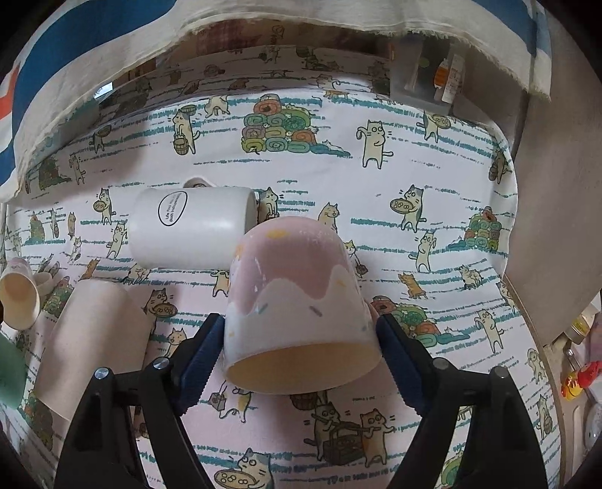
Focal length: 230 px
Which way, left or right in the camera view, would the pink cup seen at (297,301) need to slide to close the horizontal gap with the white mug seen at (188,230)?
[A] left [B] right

[A] left

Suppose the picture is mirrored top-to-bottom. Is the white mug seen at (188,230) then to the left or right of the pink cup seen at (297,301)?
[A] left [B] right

[A] left

